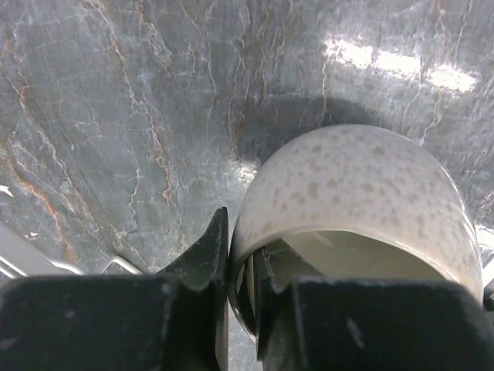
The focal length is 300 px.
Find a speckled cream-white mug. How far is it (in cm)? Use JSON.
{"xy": [360, 201], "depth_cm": 8.8}
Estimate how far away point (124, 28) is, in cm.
14.8
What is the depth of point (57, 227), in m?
0.218
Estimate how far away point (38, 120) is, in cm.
17.9
